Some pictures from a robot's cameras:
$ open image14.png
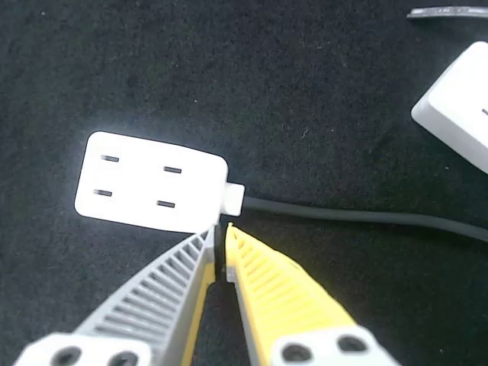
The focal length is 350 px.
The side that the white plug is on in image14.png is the left.
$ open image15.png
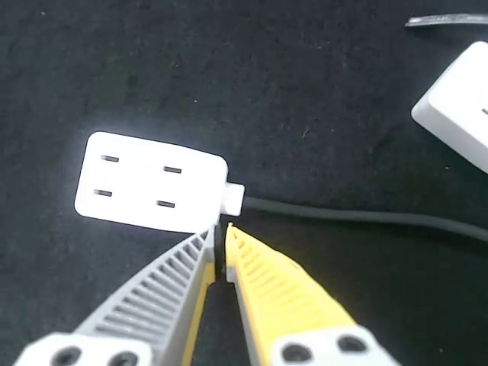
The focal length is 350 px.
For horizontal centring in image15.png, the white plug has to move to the right.
